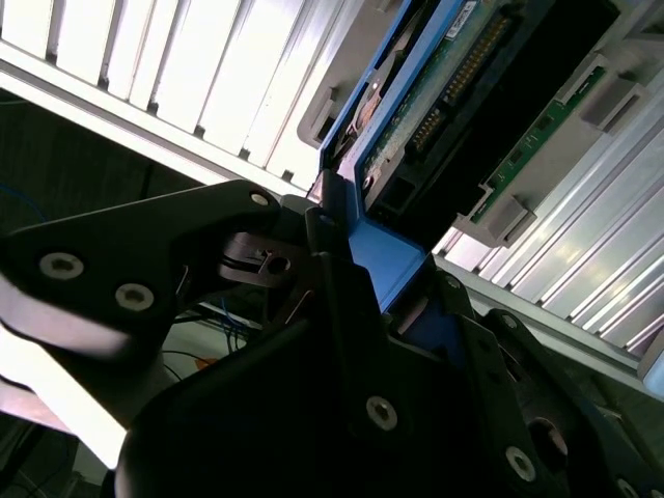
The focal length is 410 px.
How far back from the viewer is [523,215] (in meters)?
0.327

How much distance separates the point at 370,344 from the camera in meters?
0.078

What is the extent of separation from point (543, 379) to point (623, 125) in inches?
10.65

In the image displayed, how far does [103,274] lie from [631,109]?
0.344 m

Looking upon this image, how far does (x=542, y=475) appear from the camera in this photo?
0.224ft

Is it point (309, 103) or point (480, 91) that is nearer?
point (480, 91)

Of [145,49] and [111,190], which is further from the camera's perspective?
[111,190]

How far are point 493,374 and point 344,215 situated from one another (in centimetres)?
6.8

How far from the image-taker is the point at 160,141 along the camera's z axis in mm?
342

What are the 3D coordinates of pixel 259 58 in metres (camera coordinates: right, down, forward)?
(-0.053, -0.140, 0.305)

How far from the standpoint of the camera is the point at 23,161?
1.232m

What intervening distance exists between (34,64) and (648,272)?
559 mm

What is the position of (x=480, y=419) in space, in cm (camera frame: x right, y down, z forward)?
(2.8, 3.2, 7.5)

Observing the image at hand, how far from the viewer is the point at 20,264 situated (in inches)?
2.55

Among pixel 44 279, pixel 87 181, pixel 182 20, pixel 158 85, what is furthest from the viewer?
pixel 87 181

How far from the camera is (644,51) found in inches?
11.08

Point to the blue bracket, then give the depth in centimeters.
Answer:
[389, 260], 13.4 centimeters

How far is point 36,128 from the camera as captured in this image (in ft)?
3.858
